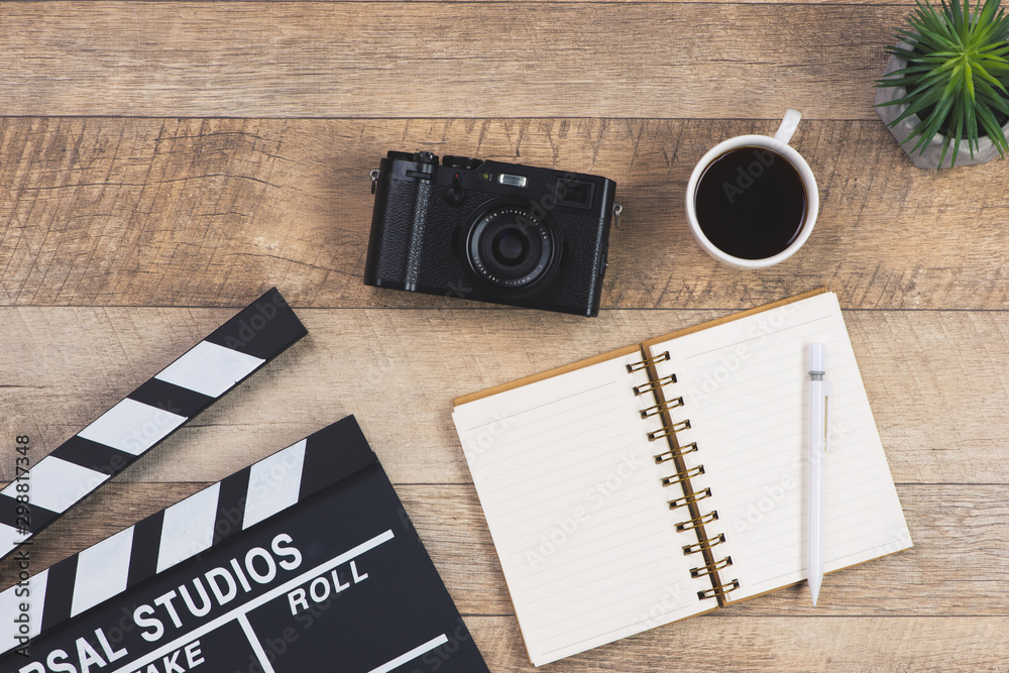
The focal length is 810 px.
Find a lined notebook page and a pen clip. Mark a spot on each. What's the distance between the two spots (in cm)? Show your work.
Lined notebook page: at (577, 511), depth ≈ 44.6 cm
Pen clip: at (826, 417), depth ≈ 44.1 cm
Difference across the image ≈ 14.6 cm
Depth difference = 44.6 − 44.1 = 0.5 cm
Distance = √(difference across the image² + depth difference²) = √(14.6² + 0.5²) = 14.6 cm
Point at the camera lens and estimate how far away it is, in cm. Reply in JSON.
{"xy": [512, 250], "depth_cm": 43.0}
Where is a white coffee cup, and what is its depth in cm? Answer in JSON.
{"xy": [781, 150], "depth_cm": 41.5}
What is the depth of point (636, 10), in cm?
45.3
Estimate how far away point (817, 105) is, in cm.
45.2
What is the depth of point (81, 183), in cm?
45.5
